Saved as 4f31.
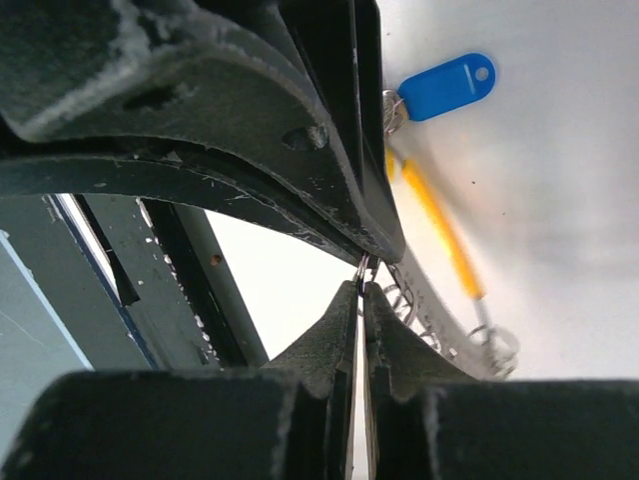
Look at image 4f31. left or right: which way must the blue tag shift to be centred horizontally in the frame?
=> Left
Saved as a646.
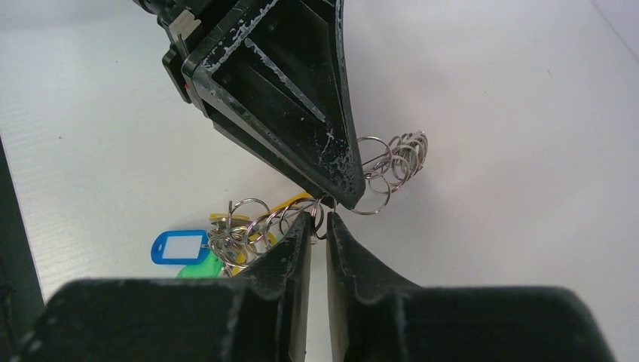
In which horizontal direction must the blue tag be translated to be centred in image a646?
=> Right
